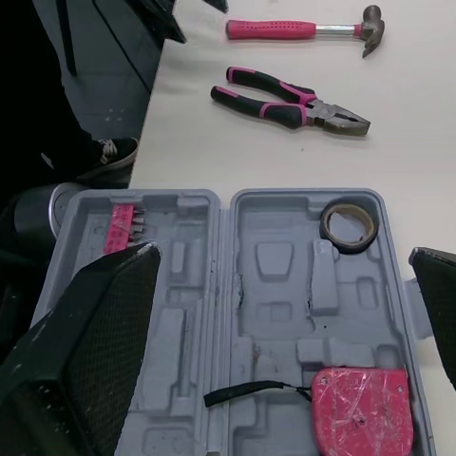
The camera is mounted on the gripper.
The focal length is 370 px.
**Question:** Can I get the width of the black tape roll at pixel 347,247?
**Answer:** 4.4 cm

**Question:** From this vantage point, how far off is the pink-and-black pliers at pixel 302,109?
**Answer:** 34.7 cm

